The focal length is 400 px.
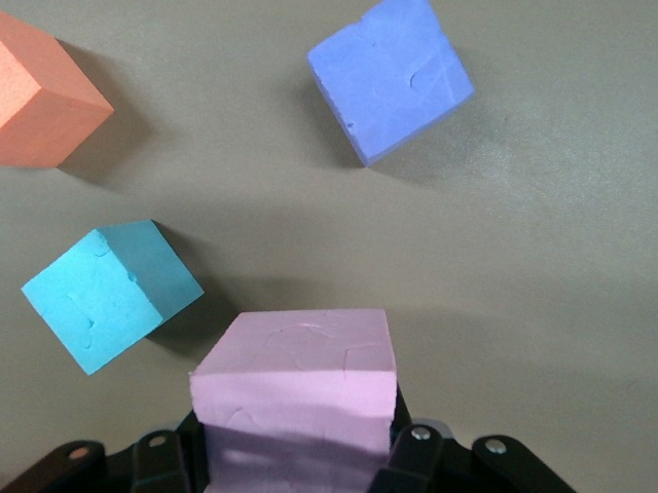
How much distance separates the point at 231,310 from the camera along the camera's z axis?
26.8 centimetres

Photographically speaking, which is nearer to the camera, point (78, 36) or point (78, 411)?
point (78, 36)

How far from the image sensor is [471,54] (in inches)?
9.25

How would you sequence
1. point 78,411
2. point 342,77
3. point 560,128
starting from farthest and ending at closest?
1. point 78,411
2. point 560,128
3. point 342,77

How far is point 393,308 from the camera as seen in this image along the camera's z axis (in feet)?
0.86

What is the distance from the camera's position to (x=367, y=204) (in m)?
0.25

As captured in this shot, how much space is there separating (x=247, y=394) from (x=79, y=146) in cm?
23.2

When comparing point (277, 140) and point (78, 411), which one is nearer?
point (277, 140)

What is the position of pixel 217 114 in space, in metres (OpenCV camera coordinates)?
(-0.072, -0.085, 0.252)

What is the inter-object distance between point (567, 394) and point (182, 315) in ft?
0.86

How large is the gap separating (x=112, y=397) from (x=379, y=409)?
9.93 inches

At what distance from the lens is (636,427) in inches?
10.19

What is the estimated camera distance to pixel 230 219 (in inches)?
10.24

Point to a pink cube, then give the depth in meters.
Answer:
[295, 385], 0.115 meters

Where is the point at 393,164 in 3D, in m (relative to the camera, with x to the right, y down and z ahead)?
(0.039, -0.052, 0.248)

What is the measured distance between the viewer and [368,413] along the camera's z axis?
11.5cm

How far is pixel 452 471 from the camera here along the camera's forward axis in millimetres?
103

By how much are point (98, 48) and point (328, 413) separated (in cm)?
26.7
